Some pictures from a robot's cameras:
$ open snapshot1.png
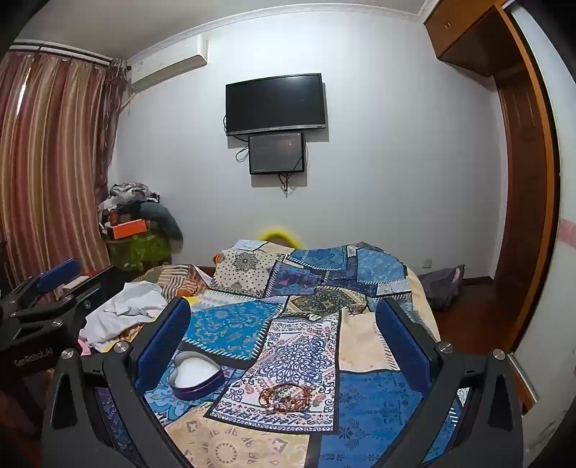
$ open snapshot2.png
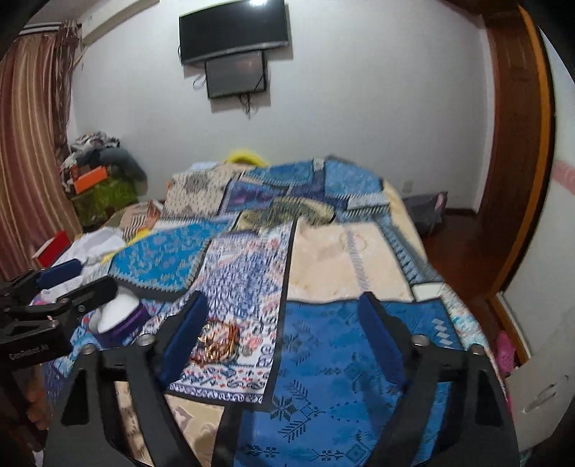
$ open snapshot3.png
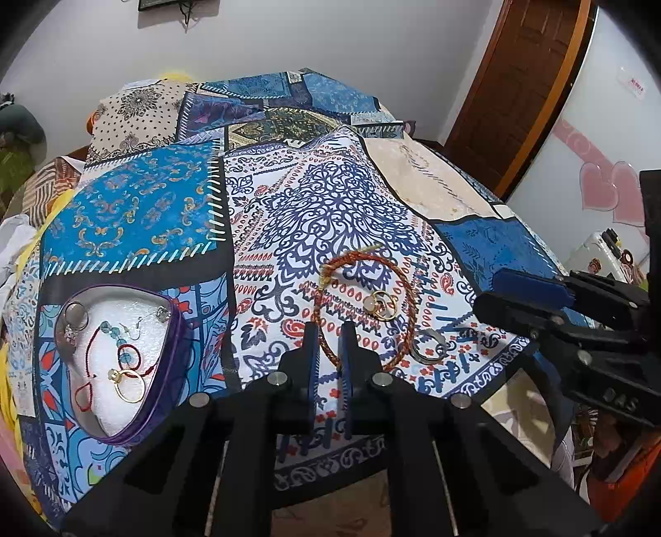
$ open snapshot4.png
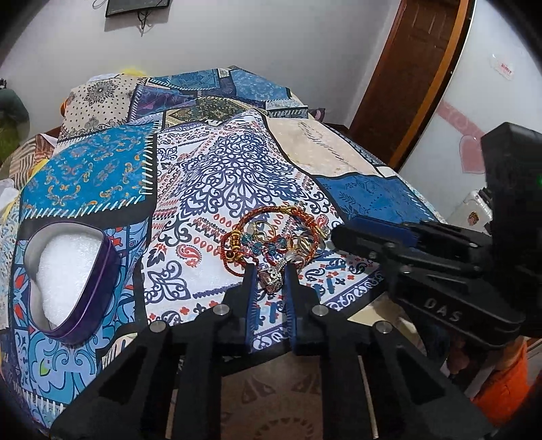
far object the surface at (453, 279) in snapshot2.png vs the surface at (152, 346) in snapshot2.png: the surface at (453, 279) in snapshot2.png
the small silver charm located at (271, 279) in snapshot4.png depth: 0.126 m
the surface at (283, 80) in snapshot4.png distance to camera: 1.425 m
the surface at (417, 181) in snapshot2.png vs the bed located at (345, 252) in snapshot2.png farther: the surface at (417, 181) in snapshot2.png
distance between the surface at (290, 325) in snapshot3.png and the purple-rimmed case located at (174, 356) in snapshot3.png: 0.069 m
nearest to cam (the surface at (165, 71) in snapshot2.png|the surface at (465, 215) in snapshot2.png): the surface at (165, 71) in snapshot2.png
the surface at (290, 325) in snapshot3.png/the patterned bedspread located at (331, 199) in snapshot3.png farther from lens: the patterned bedspread located at (331, 199) in snapshot3.png
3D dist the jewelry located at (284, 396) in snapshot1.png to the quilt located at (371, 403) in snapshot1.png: 0.130 m
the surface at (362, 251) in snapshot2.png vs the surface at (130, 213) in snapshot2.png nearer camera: the surface at (362, 251) in snapshot2.png
